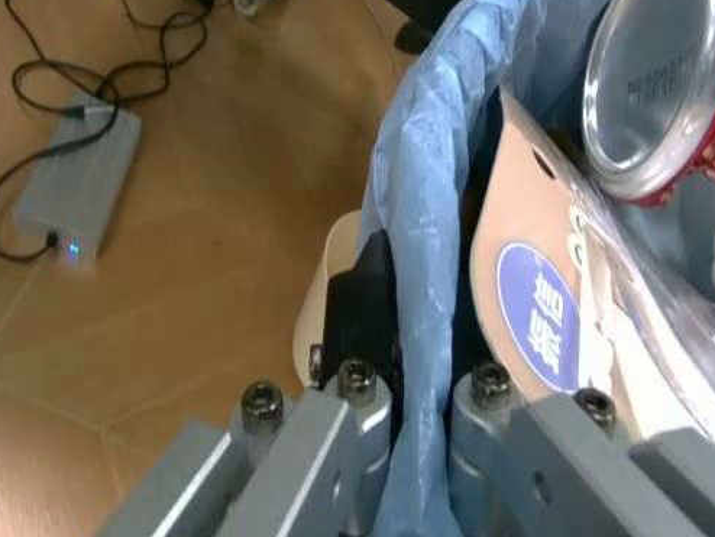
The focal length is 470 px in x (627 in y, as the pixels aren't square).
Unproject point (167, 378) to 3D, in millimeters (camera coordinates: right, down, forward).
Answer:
(-339, 147, 834)

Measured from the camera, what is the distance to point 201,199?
101.0cm

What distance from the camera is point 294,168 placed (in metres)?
1.16

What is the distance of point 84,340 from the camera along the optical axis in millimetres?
797

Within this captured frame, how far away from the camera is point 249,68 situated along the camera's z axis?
1.23m

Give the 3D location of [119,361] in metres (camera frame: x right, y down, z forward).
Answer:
(-0.412, 0.121, 0.809)

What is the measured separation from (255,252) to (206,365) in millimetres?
224

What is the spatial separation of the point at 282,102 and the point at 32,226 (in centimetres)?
62.9

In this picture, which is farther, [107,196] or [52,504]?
[107,196]

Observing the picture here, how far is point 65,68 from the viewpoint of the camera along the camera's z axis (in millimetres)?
987

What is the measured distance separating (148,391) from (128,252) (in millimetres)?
214

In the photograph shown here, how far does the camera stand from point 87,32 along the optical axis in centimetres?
104.9

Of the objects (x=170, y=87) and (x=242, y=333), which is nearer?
(x=242, y=333)

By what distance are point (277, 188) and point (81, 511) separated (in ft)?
2.06

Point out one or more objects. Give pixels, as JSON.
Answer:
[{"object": "brown carton", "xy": [537, 275]}, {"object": "crushed red can", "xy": [686, 51]}]

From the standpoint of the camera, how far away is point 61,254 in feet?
2.75

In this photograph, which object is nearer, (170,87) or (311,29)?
(170,87)

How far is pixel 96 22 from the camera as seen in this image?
42.16 inches
